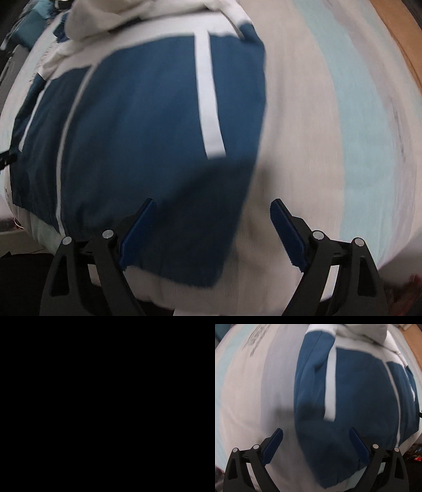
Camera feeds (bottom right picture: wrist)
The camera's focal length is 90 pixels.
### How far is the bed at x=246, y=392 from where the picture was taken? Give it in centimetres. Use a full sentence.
In camera coordinates, the bed at x=246, y=392 has a depth of 12 cm.

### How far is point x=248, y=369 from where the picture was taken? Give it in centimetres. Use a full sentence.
In camera coordinates, point x=248, y=369 has a depth of 12 cm.

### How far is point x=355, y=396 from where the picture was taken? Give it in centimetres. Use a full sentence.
In camera coordinates, point x=355, y=396 has a depth of 14 cm.

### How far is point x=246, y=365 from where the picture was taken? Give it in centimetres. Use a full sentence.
In camera coordinates, point x=246, y=365 has a depth of 12 cm.

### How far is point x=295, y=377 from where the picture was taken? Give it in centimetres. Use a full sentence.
In camera coordinates, point x=295, y=377 has a depth of 14 cm.

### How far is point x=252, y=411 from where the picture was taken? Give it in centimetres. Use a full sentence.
In camera coordinates, point x=252, y=411 has a depth of 12 cm.

